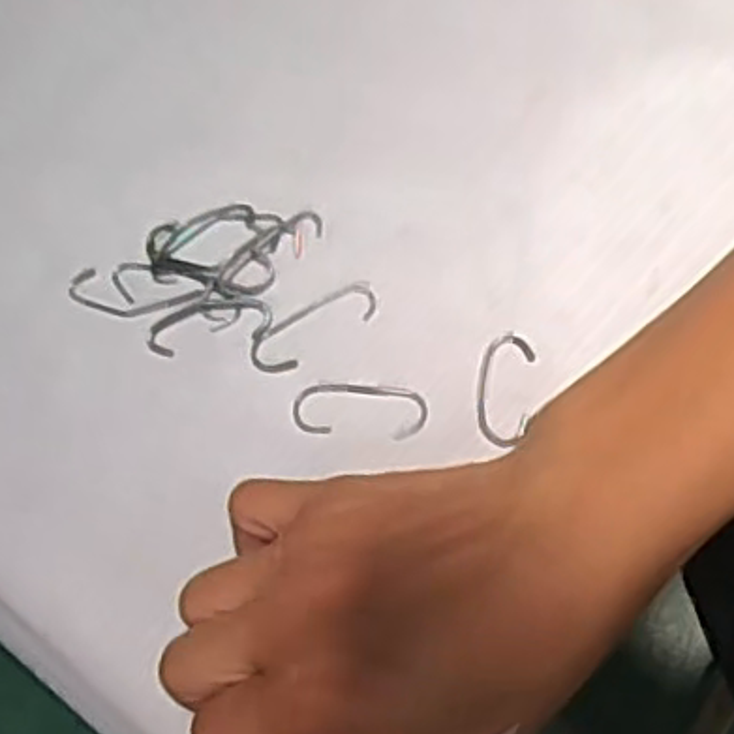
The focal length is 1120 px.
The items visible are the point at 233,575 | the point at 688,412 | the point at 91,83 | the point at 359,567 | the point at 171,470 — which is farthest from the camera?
the point at 91,83

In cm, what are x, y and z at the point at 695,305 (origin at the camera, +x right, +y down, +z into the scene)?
(7.4, -1.4, 24.9)

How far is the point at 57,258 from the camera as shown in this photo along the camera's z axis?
1.236 ft

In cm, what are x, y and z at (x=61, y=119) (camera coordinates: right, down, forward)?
(-10.1, -8.2, 40.0)

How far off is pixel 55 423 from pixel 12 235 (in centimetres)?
7.0

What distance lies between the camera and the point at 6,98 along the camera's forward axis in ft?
1.331

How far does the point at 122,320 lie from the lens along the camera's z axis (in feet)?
1.204

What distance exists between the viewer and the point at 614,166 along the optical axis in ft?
1.208

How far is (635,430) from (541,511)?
2.8 cm

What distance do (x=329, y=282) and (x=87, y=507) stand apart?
0.102m

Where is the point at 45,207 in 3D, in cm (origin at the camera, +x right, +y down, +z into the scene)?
(-10.4, -5.1, 38.7)

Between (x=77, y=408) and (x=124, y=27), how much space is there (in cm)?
14.0

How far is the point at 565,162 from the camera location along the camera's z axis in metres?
0.370

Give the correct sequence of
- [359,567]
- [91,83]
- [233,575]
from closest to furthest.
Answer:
[359,567]
[233,575]
[91,83]

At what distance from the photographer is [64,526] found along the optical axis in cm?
33.7

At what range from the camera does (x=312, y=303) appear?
0.364 meters

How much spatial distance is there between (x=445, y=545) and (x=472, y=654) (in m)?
0.026

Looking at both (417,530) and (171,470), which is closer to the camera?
(417,530)

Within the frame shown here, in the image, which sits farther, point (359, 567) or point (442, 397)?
point (442, 397)

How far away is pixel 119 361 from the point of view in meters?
0.361

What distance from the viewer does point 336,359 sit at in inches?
14.02

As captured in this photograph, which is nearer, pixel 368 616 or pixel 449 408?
pixel 368 616

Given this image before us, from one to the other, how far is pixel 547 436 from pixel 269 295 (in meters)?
0.137
